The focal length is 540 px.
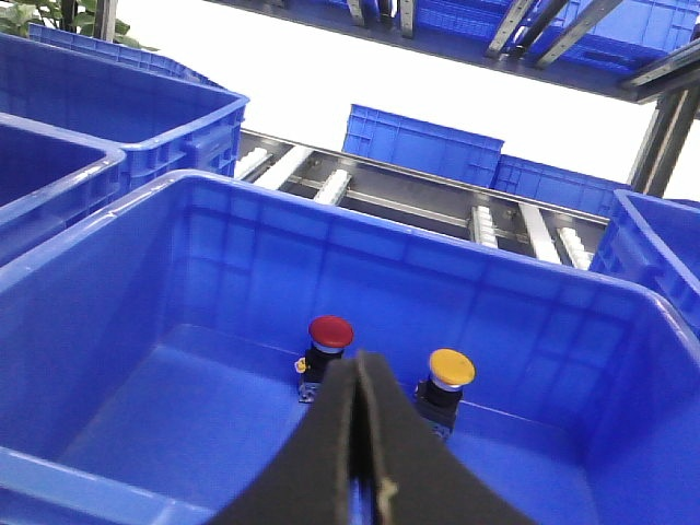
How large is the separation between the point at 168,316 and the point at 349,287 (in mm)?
175

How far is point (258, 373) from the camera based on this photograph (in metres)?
0.496

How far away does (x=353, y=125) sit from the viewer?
5.043 feet

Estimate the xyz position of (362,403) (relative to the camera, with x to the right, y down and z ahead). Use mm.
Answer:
(3, 26, 93)

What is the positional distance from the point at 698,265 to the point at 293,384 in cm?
60.8

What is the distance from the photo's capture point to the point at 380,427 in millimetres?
84

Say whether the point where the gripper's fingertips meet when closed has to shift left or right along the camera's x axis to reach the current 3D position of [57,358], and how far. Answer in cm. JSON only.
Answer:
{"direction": "left", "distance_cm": 18.7}

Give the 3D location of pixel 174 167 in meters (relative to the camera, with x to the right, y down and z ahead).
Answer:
(-0.188, -0.090, 0.590)

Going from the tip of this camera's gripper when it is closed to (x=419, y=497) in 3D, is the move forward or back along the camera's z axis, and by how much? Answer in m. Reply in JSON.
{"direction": "back", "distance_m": 0.050}

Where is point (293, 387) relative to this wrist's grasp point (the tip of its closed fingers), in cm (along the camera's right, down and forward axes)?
(-5.1, 9.3, 37.2)

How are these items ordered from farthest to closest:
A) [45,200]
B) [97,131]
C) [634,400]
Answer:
[97,131]
[634,400]
[45,200]

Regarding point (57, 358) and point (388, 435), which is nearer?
point (388, 435)

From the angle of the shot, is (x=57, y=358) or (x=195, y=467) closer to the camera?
(x=57, y=358)

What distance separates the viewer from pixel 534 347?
0.480 meters

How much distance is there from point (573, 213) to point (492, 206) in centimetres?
16.7

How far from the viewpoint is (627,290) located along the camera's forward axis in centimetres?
44.5

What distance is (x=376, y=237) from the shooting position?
0.462 metres

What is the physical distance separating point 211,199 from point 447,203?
771mm

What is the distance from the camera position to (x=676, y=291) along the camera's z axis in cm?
51.7

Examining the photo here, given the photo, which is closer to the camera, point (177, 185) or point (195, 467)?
point (195, 467)

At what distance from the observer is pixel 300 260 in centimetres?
48.5

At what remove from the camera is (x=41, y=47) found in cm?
75.7

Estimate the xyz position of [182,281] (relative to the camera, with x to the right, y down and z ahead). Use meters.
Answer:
(-0.155, 0.030, 0.509)

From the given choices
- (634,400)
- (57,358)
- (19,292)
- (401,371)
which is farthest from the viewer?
(401,371)

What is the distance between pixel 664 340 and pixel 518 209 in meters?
0.738

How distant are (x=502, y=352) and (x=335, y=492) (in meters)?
0.448

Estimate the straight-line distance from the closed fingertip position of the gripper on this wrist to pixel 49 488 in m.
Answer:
0.139
